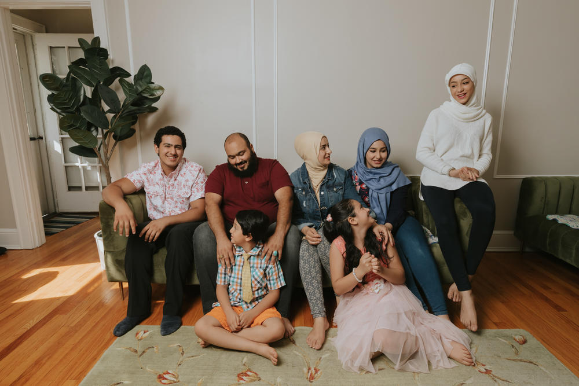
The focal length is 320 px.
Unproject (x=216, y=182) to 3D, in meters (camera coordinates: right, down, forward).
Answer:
(-0.46, -0.07, 2.04)

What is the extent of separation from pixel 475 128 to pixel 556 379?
1414 millimetres

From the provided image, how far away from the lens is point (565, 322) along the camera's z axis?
1.83 metres

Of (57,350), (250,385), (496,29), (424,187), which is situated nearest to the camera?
(250,385)

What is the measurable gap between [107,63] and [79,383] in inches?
86.5

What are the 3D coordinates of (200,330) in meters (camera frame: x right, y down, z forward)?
(-0.43, 0.66, 1.55)

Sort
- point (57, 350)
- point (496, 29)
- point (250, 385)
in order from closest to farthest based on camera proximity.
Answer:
point (250, 385)
point (57, 350)
point (496, 29)

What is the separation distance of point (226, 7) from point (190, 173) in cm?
142

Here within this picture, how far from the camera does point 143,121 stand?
2.75 m

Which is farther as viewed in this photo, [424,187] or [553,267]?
[553,267]

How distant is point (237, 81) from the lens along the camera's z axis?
105 inches

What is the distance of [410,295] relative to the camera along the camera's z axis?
1.63 metres

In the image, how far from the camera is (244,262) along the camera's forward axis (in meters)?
1.70

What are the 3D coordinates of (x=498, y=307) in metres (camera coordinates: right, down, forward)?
(1.27, 0.70, 1.97)

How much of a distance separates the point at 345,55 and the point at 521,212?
6.51 feet

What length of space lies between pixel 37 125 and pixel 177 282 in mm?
3524

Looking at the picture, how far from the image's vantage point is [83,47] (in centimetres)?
232

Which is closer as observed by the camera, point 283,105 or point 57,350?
point 57,350

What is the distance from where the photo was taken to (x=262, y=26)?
8.49 feet

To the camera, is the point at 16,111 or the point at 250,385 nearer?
the point at 250,385

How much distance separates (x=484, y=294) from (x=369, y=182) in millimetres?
1072

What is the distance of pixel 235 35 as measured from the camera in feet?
8.56

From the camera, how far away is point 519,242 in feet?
9.62
